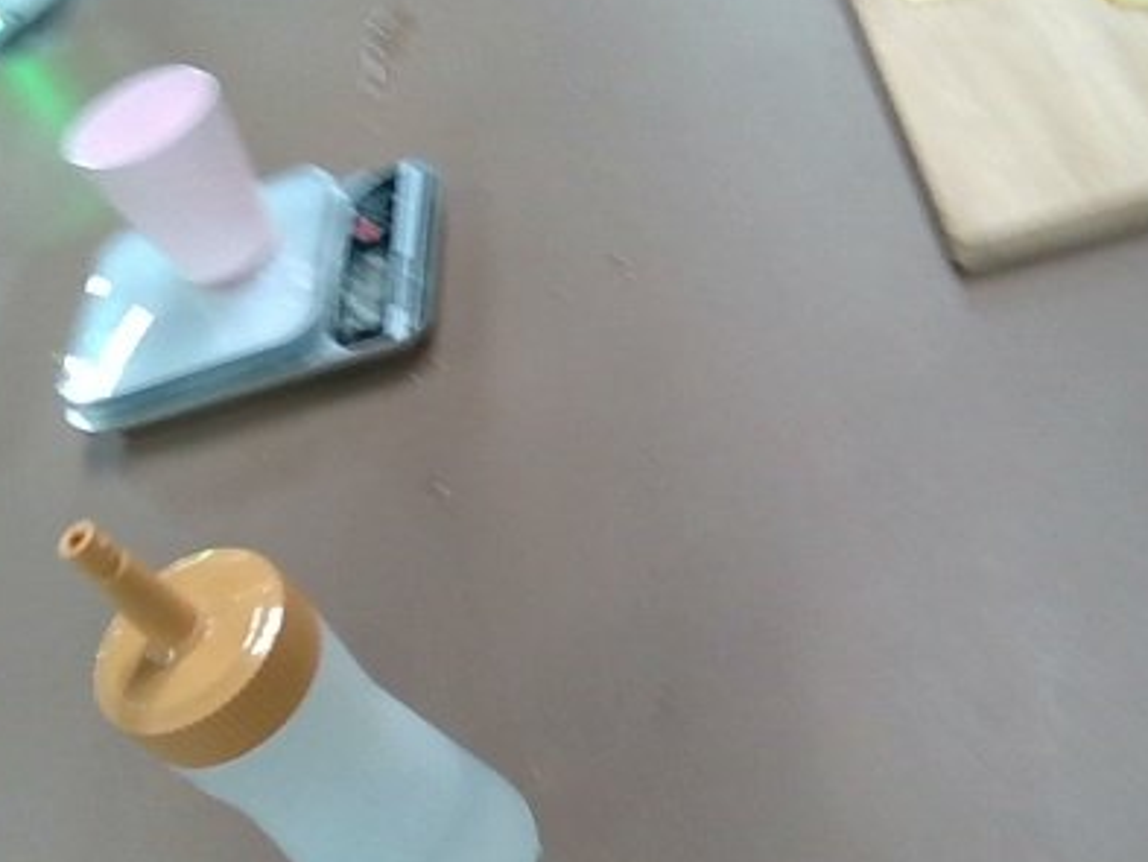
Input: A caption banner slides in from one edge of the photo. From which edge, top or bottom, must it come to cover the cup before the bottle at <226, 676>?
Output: top
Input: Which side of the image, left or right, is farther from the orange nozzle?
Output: right
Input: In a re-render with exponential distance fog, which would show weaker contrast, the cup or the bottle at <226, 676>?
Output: the cup
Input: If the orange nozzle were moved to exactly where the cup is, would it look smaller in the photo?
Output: yes
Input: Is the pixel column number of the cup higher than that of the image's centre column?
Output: no
